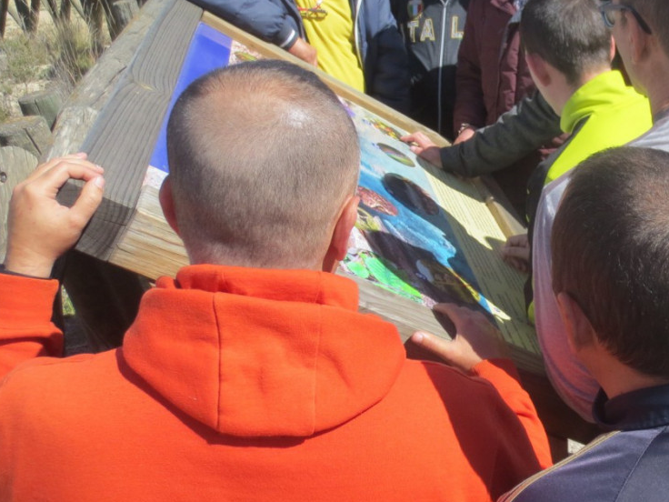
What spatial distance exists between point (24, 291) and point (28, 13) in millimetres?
8883

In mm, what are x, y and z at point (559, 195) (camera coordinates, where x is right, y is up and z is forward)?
(542, 133, 1669)

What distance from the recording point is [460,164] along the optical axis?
9.74 ft

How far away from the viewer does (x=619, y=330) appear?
1.20m

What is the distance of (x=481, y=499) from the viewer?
116cm

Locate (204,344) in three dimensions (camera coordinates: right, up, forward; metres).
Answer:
(-0.18, -0.13, 1.00)

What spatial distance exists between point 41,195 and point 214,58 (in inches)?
49.4

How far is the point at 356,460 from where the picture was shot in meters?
1.03

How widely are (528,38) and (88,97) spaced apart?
1.56 m

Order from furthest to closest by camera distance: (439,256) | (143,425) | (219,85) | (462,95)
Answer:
(462,95)
(439,256)
(219,85)
(143,425)

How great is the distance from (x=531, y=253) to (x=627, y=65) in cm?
60

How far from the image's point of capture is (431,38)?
4.35 m

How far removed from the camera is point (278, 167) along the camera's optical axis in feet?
3.67

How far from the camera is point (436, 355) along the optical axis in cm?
155

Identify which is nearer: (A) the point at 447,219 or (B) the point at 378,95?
(A) the point at 447,219

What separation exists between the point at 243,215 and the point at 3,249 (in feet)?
3.59

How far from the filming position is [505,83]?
3.52 m

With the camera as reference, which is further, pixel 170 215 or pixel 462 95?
pixel 462 95

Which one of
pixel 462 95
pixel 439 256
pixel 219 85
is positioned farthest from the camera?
pixel 462 95

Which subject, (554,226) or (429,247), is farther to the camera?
(429,247)

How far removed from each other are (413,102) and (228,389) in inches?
152

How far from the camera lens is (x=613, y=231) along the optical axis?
1173 millimetres

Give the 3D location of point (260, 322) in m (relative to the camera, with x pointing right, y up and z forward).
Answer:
(-0.10, -0.10, 0.99)
